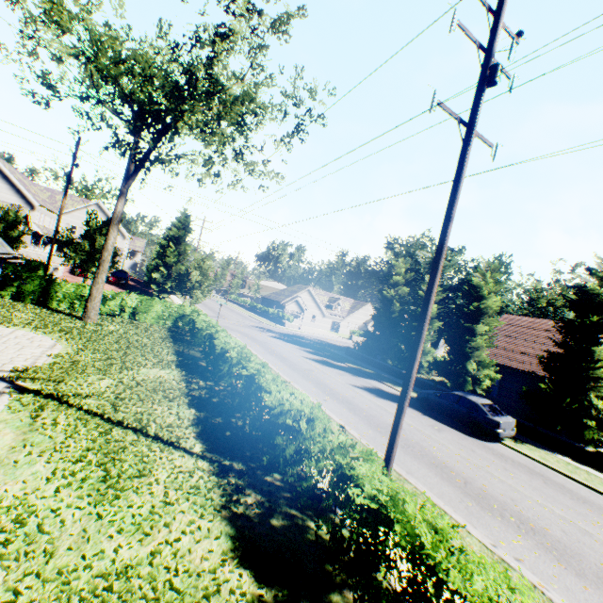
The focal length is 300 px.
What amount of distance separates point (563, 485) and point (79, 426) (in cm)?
1635

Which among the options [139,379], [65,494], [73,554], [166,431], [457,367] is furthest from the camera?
[457,367]

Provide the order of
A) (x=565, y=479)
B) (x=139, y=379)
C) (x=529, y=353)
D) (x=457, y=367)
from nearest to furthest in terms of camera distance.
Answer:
(x=139, y=379)
(x=565, y=479)
(x=457, y=367)
(x=529, y=353)

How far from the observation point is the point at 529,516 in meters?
8.50

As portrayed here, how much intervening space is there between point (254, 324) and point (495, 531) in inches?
1331

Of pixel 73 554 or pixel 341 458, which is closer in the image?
pixel 73 554

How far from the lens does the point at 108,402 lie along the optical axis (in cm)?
891

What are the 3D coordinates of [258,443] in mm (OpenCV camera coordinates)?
(-1243, 4112, 8742)

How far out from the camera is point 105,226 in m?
22.9

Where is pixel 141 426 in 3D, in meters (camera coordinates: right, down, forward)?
(-4.28, 3.35, 8.09)

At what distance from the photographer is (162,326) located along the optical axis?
74.3 feet

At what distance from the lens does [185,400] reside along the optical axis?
34.0 feet

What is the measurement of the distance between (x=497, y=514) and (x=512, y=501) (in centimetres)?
143

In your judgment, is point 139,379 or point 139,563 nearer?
point 139,563

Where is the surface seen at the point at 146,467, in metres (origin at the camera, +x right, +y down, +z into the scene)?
(-3.37, 3.62, 6.55)

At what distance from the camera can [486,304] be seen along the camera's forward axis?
818 inches

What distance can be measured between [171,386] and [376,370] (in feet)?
62.4

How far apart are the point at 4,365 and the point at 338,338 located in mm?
41948

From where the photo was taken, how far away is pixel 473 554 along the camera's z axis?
400 cm

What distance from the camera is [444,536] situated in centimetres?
411

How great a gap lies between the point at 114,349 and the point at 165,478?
32.6ft

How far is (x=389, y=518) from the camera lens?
14.5 feet

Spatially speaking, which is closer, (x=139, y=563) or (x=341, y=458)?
(x=139, y=563)
